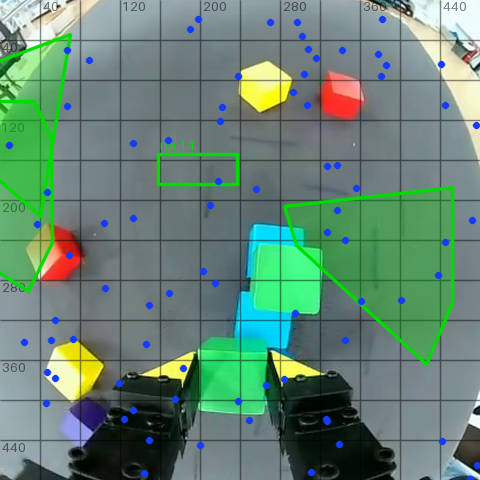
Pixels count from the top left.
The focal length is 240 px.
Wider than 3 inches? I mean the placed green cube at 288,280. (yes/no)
no

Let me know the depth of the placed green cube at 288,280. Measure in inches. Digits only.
4.1

